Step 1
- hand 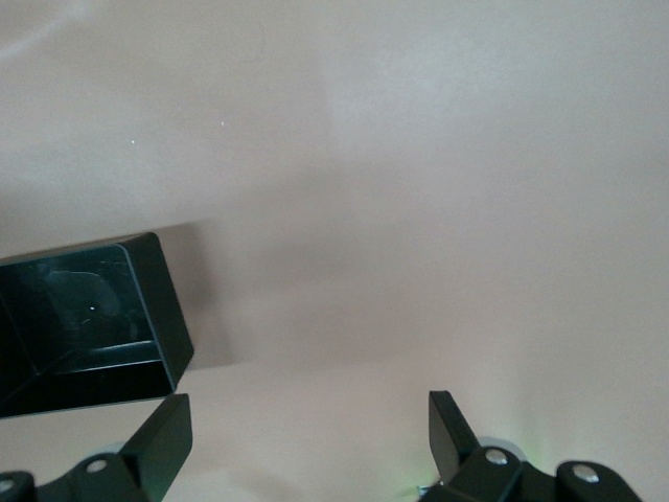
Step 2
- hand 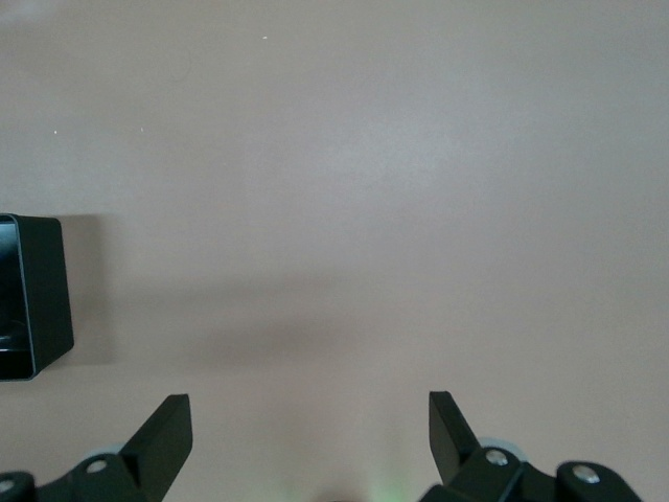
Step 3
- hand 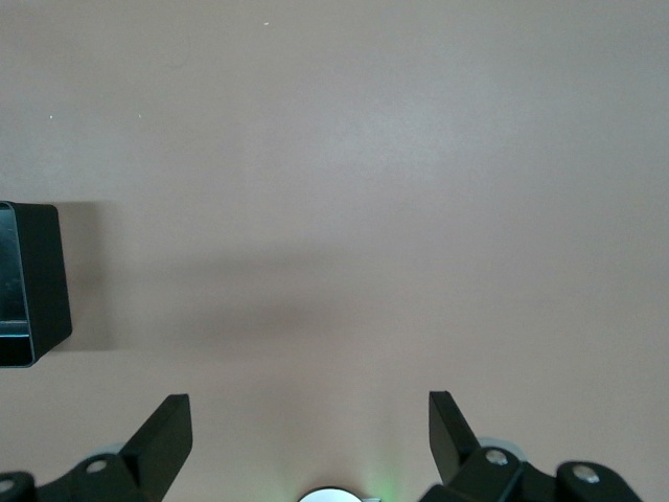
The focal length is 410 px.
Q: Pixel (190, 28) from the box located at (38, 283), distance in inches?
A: 17.5
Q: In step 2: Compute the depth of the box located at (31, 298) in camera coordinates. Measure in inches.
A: 22.5
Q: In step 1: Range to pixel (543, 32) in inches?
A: 20.3
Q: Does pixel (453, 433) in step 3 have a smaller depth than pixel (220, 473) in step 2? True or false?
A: true
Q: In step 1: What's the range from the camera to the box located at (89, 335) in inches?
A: 27.2
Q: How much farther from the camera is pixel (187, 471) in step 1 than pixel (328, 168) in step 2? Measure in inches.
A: 5.3
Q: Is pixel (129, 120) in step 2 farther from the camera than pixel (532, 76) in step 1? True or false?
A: true
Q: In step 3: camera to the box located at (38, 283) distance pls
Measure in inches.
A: 23.2
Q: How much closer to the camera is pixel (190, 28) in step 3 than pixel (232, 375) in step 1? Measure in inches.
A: 3.8
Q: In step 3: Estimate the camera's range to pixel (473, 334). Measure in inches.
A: 26.9
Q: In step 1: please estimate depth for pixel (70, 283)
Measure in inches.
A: 26.2
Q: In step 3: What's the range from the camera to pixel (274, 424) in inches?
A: 28.0
